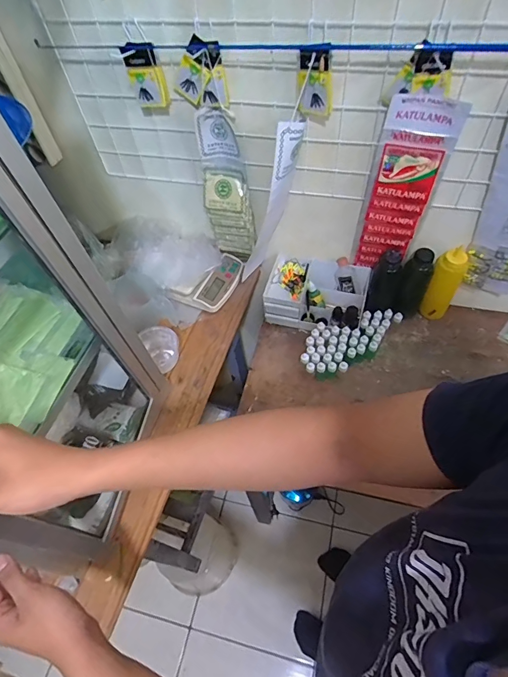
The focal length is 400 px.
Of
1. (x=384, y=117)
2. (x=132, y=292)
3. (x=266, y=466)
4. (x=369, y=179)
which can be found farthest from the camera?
(x=132, y=292)

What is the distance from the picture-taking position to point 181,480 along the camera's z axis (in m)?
0.369

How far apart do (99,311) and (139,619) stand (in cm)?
114.7

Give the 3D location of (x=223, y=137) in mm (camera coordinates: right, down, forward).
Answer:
(-57, -373, 746)

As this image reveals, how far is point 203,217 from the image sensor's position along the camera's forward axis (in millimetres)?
931

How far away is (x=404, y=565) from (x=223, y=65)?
72.2cm

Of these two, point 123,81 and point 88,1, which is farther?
point 123,81

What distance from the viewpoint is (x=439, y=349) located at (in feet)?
2.987

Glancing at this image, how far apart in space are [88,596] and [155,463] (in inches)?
16.75

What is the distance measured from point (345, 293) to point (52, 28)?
74.4 centimetres

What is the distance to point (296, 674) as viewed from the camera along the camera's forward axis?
1.158 metres

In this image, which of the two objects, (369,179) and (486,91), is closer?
(486,91)

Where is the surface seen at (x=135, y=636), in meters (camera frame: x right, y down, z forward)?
(-0.359, 0.901, 1.216)

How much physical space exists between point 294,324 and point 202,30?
0.585 m

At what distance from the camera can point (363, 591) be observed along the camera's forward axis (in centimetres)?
38.8

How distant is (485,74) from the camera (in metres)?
0.561

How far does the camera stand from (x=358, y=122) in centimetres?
67.3

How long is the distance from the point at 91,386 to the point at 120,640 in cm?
94.3

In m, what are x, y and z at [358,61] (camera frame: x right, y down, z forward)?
(0.154, -0.411, 0.596)

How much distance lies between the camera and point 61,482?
33.4 centimetres

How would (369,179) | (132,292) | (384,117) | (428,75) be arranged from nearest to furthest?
(428,75), (384,117), (369,179), (132,292)

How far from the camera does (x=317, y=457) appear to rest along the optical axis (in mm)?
375

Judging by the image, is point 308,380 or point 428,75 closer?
point 428,75
